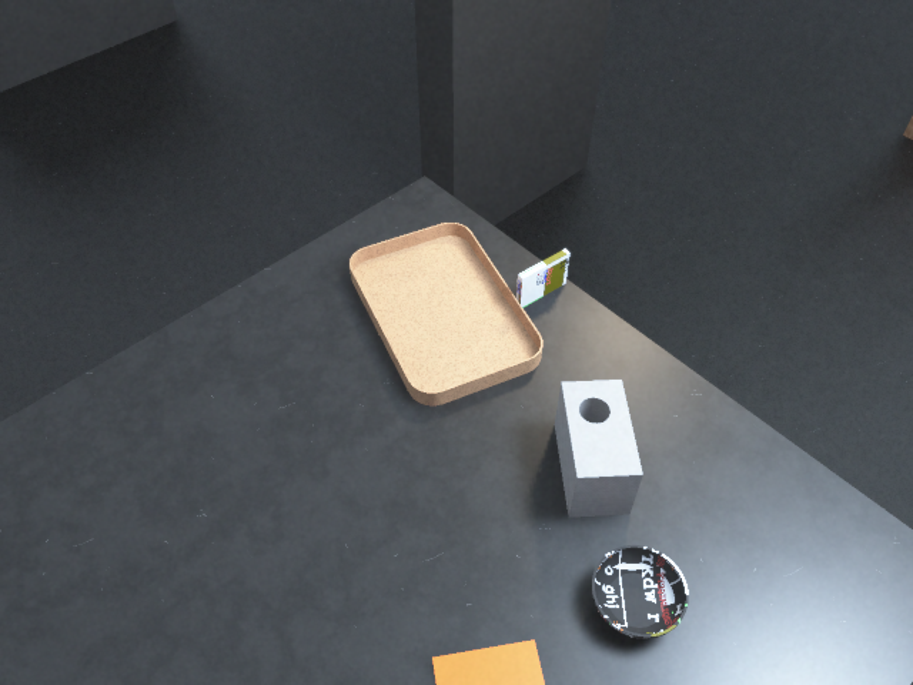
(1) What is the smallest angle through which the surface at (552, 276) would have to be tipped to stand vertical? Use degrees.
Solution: 0
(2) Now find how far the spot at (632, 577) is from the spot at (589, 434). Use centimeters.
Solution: 13.4
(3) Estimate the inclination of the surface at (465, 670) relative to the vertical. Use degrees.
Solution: 90
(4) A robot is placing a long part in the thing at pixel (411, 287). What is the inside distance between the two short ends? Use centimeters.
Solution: 23.1
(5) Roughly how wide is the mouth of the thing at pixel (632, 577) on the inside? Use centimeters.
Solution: 7.9
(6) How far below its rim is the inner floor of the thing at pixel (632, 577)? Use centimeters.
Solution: 2.3
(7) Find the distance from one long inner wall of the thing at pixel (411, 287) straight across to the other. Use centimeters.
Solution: 15.2
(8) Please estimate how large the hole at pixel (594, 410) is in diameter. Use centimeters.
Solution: 3.0
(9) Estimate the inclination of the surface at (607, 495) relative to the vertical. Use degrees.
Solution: 0
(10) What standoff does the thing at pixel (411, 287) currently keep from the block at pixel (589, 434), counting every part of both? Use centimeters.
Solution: 7.2
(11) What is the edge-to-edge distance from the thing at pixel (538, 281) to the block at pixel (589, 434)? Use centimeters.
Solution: 16.2
